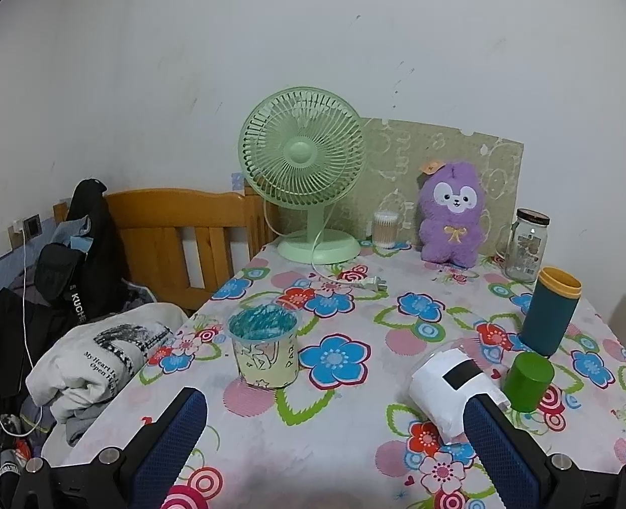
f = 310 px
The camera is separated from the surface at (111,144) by 80.6 cm.
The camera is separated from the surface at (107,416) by 24.2 cm.
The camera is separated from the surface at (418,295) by 47.5 cm.
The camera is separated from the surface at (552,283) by 29.5 cm.
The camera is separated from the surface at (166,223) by 81.2 cm.
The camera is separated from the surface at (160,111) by 73.5 cm.
